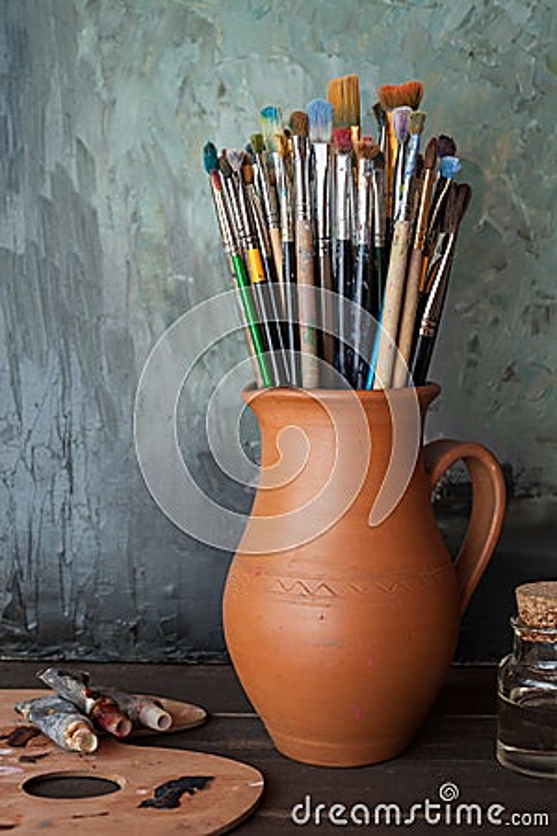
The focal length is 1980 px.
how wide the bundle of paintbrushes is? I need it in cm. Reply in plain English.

Just about 18.3cm.

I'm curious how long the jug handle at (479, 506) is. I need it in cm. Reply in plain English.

It measures roughly 10.5cm.

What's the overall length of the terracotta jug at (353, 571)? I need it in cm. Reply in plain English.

I'd put the terracotta jug at (353, 571) at 21.9cm.

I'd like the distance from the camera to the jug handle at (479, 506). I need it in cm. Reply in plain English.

123.9cm or so.

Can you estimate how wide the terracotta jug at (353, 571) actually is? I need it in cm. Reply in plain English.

14.2cm wide.

